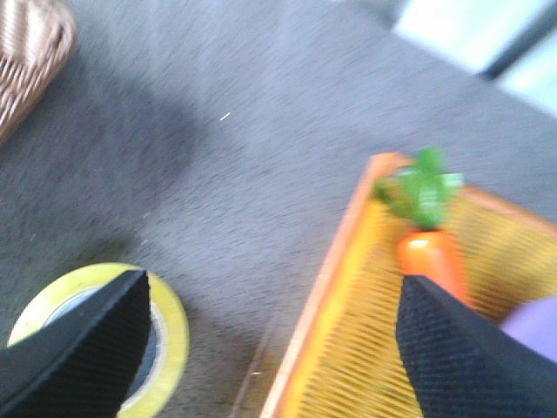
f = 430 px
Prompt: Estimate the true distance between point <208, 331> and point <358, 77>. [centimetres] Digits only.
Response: 30.0

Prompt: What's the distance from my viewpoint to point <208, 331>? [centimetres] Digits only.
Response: 34.8

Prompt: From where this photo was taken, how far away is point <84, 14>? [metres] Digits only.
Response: 0.419

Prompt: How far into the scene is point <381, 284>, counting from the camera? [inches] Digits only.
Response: 14.6

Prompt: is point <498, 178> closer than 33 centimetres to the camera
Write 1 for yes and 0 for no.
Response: 0

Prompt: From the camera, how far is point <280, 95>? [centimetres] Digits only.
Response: 44.3

